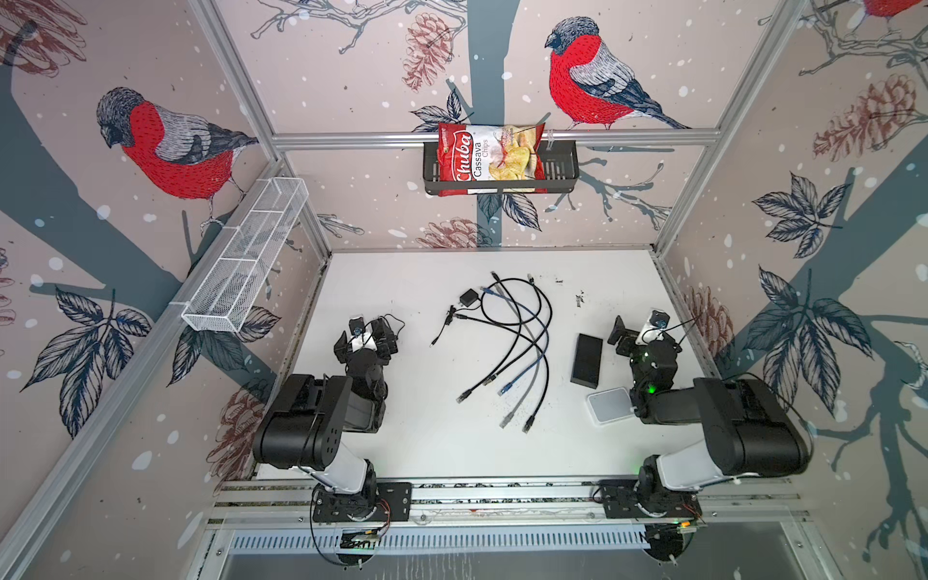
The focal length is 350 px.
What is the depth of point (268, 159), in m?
0.977
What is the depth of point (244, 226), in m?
0.807
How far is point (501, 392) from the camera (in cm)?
89.7
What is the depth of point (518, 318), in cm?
104.8
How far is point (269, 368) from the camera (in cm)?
96.0
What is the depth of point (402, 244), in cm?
128.4
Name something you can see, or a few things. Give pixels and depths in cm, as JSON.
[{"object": "red cassava chips bag", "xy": [466, 152], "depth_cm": 90.8}, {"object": "white wire mesh shelf", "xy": [224, 294], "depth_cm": 72.4}]
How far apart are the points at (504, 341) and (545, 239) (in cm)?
45.5
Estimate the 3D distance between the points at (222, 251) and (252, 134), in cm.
36.8
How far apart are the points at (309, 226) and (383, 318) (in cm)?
43.1
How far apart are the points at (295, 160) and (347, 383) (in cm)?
78.3
